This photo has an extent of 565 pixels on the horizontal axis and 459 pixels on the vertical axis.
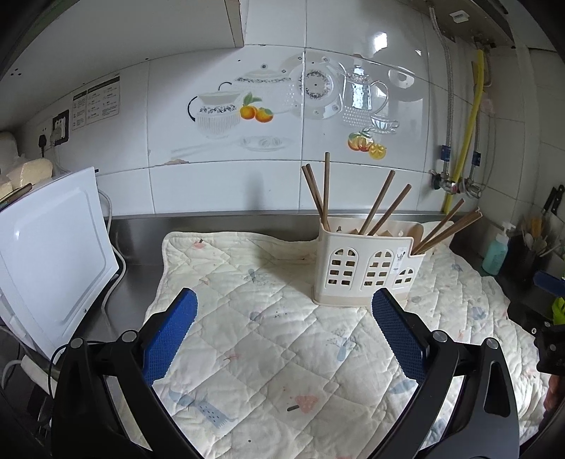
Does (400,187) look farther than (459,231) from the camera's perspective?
No

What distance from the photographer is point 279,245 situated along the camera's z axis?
0.450 meters

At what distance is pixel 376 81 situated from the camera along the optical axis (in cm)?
36.9

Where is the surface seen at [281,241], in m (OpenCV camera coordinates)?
(-0.007, 0.026, 0.443)

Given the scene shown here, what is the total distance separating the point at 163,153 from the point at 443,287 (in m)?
0.677

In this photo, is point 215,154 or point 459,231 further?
point 459,231

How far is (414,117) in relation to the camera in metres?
0.411

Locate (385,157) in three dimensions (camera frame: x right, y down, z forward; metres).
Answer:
(0.233, -0.165, 0.447)

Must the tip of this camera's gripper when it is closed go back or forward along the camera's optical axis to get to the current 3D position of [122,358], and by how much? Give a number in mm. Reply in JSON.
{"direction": "back", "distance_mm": 83}

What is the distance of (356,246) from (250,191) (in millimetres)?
248

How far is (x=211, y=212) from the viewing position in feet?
1.474

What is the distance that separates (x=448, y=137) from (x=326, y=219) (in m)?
0.416

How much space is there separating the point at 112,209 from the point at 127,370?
1.661 ft

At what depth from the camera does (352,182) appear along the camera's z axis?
1.526 ft

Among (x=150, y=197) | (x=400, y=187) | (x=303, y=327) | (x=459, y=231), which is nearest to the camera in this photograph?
(x=303, y=327)

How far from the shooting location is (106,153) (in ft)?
1.162

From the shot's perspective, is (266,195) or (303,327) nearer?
(303,327)

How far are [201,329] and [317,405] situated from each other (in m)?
0.203

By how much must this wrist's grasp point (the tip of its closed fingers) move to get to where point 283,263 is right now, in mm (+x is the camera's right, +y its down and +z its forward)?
(-3, 41, 343)

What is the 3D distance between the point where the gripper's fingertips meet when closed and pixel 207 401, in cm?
20.4

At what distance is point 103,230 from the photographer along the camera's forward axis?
34.0 cm

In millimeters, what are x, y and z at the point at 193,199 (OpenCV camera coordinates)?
(-195, -62, 436)

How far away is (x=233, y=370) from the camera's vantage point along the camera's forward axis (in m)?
0.236

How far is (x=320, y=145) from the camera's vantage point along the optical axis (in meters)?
0.422

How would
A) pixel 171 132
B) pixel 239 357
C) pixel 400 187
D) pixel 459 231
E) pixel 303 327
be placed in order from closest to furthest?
1. pixel 239 357
2. pixel 303 327
3. pixel 171 132
4. pixel 400 187
5. pixel 459 231

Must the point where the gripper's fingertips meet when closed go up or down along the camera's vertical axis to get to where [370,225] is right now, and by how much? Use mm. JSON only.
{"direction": "up", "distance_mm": 39}

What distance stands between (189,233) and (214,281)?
0.112m
